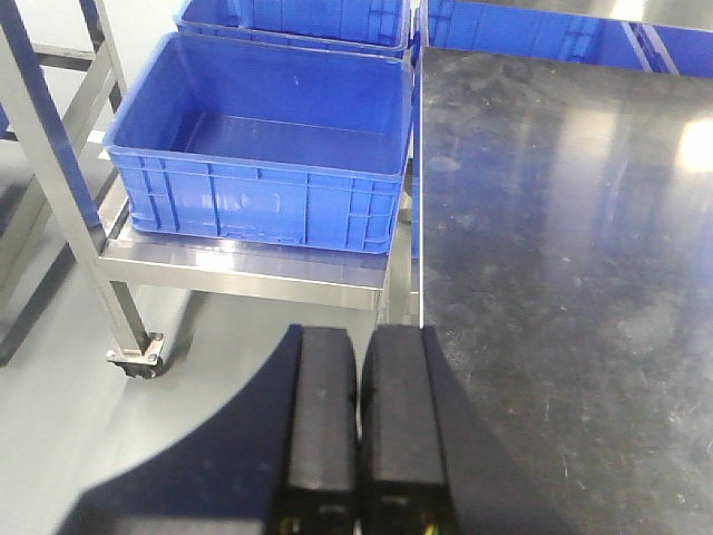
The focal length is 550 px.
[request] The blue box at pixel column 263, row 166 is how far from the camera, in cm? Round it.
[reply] 75 cm
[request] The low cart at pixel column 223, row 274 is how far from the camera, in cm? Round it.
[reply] 82 cm
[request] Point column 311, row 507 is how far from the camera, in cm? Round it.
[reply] 8 cm
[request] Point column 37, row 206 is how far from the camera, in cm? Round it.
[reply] 113 cm
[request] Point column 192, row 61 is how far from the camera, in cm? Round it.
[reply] 99 cm
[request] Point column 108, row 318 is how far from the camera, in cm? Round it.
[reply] 93 cm
